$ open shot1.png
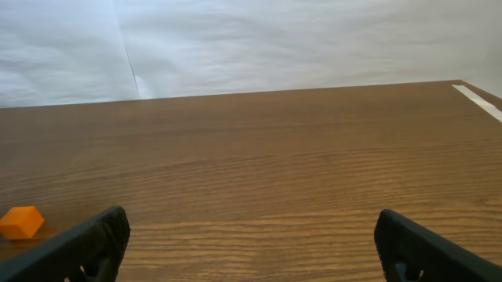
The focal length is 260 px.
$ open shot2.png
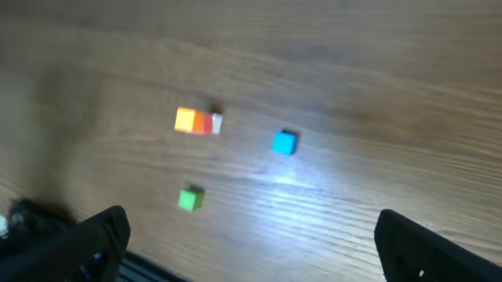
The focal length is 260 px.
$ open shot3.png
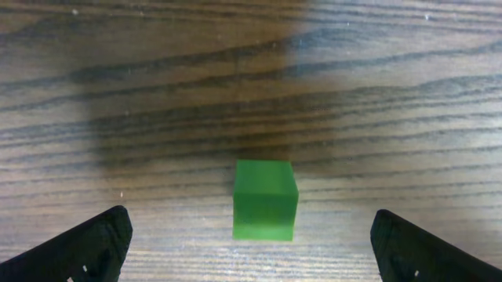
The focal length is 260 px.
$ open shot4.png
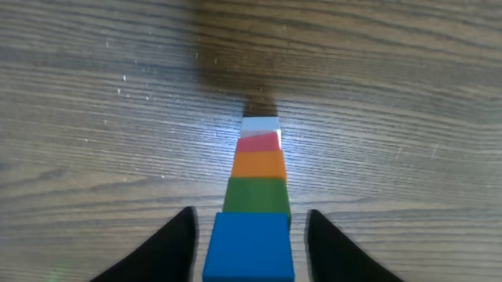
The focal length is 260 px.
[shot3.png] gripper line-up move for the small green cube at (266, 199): Right by 0.2 in; up by 0.3 in.
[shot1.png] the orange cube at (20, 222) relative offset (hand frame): Left by 10.4 in; down by 5.6 in; forward by 5.3 in.
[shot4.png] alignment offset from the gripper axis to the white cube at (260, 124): Right by 0.2 in; up by 0.1 in.
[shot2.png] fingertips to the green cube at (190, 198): 11.8 in.
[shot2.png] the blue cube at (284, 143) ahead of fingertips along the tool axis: 8.7 in.
